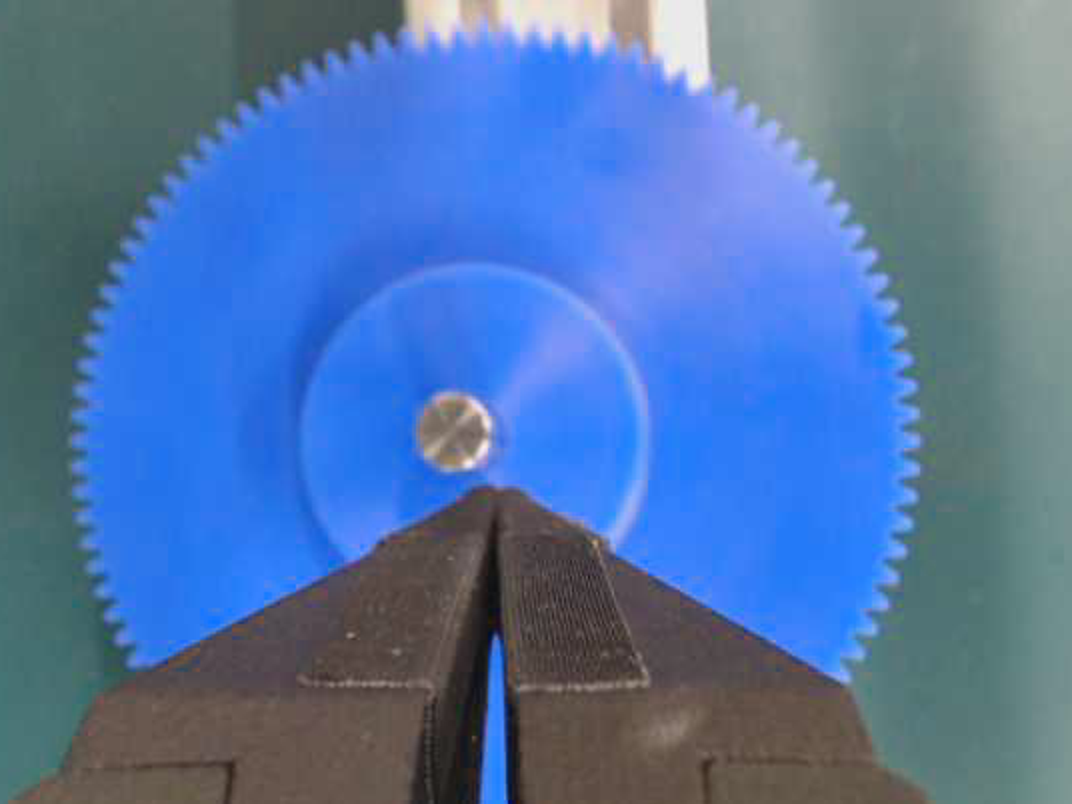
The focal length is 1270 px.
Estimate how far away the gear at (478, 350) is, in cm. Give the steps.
Real size ≈ 15.0 cm
Endpoints: (89, 345), (907, 357)
Size in pixels = √((907 - 89)² + (357 - 345)²) = 818 px
Distance = focal length · real size / size in pixels = 1270 · 15.0 / 818 = 23.3 cm
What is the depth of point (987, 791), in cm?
27.3
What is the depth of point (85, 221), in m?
0.303
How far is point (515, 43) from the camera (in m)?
0.230
